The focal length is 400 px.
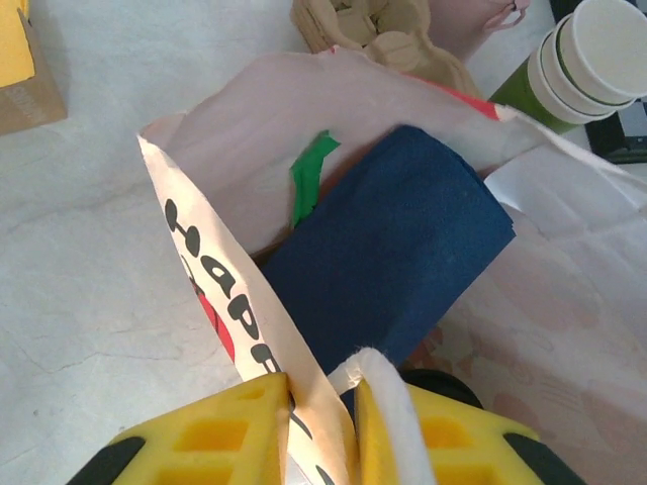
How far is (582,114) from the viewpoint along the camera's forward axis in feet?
1.06

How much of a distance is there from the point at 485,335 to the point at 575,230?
0.320 feet

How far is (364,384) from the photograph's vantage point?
0.08 metres

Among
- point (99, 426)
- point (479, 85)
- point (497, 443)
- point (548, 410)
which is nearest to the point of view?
point (497, 443)

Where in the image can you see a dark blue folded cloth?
[394, 243]

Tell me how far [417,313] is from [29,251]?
0.30 metres

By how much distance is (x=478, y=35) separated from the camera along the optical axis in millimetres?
385

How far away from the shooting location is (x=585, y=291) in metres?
0.17

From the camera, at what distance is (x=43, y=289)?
0.994 feet

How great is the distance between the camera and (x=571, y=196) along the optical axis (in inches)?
5.77

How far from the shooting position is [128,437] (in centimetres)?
6.3

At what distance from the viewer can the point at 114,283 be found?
316 mm

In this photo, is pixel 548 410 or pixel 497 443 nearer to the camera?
pixel 497 443

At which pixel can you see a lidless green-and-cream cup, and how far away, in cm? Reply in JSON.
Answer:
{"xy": [596, 51], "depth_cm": 29.8}

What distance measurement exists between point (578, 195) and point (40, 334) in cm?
35.1

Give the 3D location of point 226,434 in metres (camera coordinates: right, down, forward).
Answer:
(-0.016, 0.034, 0.071)

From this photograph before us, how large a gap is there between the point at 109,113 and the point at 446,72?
29.6 centimetres

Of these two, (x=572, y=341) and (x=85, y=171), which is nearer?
(x=572, y=341)

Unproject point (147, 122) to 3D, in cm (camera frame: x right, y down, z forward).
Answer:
(-15.1, -10.7, 34.9)
